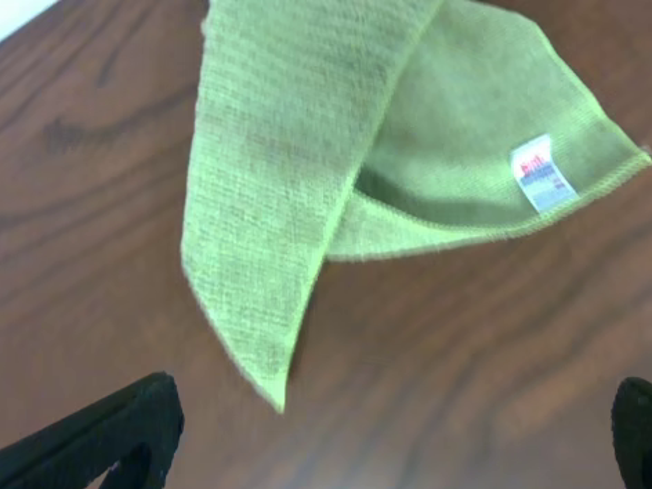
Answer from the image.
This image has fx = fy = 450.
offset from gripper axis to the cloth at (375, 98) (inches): left 0.3, up 1.9
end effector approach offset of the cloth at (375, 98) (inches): 5.8
